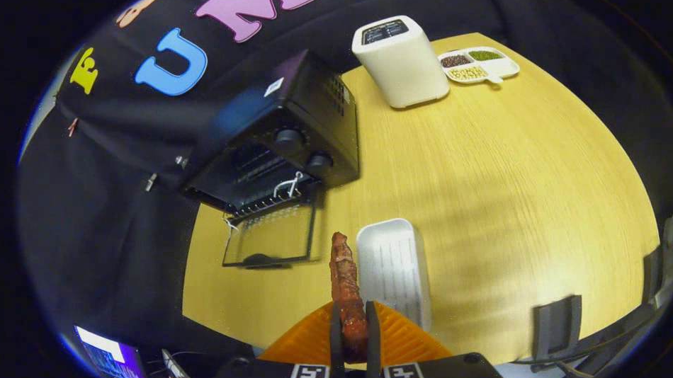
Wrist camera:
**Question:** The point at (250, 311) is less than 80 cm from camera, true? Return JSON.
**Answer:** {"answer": true}

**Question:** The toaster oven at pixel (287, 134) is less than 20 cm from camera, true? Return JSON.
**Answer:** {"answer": false}

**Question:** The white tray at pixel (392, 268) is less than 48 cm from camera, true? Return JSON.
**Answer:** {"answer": true}

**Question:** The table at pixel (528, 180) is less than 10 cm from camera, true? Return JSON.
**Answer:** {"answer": false}

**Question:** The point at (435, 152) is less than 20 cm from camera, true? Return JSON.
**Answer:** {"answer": false}

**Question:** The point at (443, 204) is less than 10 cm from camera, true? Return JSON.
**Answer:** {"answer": false}

